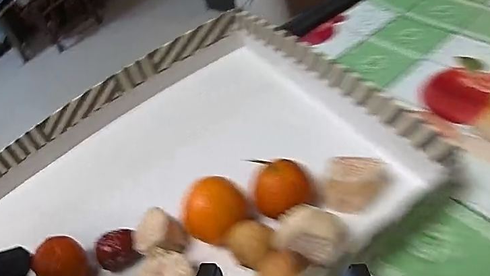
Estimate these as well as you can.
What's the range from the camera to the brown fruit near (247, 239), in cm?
19

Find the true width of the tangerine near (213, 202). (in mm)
33

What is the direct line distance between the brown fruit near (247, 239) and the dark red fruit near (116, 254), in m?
0.08

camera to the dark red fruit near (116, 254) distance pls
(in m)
0.21

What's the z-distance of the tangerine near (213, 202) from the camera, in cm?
20

